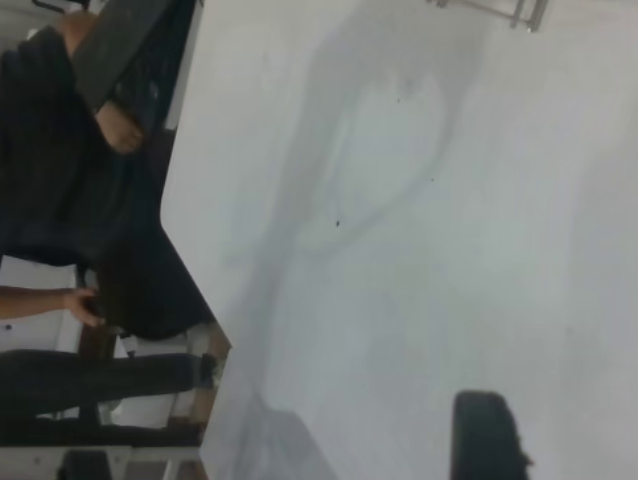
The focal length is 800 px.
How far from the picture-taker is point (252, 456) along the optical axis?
0.62m

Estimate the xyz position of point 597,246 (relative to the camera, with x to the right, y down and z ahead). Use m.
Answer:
(0.113, 0.003, 0.324)

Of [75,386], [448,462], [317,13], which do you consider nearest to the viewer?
[448,462]

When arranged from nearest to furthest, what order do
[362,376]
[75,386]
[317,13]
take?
[362,376] < [317,13] < [75,386]

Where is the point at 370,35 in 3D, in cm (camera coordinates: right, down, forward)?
(3.3, -13.3, 52.2)

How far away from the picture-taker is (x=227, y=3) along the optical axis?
31.38 inches

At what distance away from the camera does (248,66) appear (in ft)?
2.38

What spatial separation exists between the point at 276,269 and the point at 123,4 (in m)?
1.16

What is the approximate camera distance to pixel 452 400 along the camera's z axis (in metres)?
0.40

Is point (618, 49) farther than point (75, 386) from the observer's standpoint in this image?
No

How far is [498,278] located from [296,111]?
286 mm

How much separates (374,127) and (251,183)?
0.674ft

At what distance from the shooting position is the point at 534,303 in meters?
0.35

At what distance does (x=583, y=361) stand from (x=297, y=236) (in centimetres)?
29.8

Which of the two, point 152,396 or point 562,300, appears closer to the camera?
point 562,300

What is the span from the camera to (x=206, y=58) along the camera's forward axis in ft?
2.76

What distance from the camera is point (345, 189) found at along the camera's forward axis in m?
0.53

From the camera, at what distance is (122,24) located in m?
1.61

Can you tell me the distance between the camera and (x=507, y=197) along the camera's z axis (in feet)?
1.24

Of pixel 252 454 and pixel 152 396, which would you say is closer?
pixel 252 454

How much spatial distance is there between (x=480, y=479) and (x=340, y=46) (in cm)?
49.2

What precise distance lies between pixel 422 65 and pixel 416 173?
0.208 feet

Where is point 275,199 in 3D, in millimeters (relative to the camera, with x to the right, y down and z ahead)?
(-35, -33, 637)
